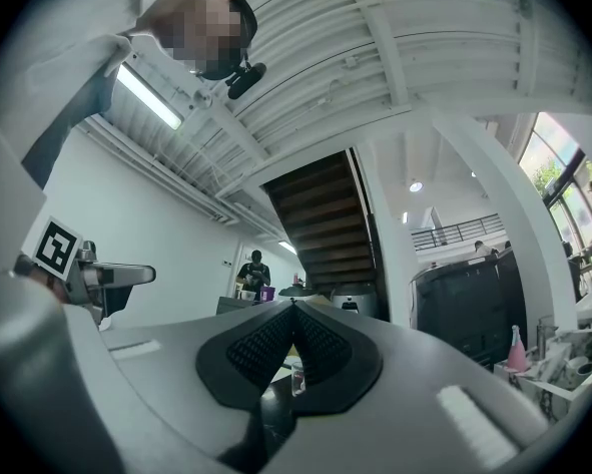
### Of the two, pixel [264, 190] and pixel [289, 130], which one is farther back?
pixel [264, 190]

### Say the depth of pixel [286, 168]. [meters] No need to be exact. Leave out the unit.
1.7

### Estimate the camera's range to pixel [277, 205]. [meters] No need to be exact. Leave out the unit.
2.3

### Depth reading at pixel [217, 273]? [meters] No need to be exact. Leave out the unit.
2.6

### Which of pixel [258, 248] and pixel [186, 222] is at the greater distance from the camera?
pixel [258, 248]

